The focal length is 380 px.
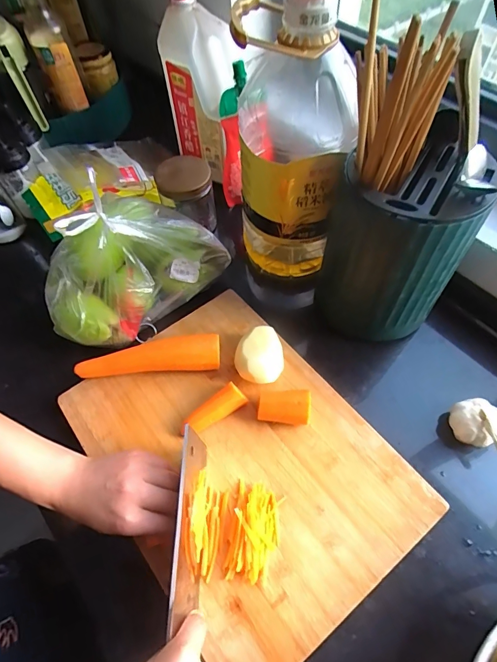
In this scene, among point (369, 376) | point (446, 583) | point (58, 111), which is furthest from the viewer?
point (58, 111)

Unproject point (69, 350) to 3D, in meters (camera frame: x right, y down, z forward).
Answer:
(-0.246, 0.027, 0.520)

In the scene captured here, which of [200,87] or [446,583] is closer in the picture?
[446,583]

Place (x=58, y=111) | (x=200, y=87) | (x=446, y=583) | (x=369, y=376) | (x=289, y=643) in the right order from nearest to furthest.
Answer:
1. (x=289, y=643)
2. (x=446, y=583)
3. (x=369, y=376)
4. (x=200, y=87)
5. (x=58, y=111)

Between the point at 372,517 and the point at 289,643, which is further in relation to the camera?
the point at 372,517

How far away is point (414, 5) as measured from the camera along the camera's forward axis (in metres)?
0.615

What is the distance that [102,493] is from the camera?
0.337 meters

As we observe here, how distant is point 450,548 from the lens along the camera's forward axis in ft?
1.280

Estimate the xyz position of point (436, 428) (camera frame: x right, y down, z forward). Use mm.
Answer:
(231, 120, 466)

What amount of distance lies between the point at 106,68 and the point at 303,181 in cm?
51.5

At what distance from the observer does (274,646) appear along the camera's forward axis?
0.336 m

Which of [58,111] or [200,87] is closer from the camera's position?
[200,87]

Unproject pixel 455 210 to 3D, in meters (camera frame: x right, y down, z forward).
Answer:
(0.189, -0.110, 0.352)

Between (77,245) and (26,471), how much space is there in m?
0.251

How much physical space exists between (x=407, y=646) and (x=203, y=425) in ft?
0.937

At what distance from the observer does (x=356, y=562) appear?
36.5 centimetres

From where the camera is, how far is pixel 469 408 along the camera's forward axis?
0.430 metres

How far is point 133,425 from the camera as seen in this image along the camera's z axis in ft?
1.443

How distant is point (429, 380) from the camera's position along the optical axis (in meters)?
0.492

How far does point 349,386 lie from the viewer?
48.7cm

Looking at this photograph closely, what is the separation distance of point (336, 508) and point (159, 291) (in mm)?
339

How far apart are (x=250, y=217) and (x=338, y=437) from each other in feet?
1.024

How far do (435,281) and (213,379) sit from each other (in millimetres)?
278
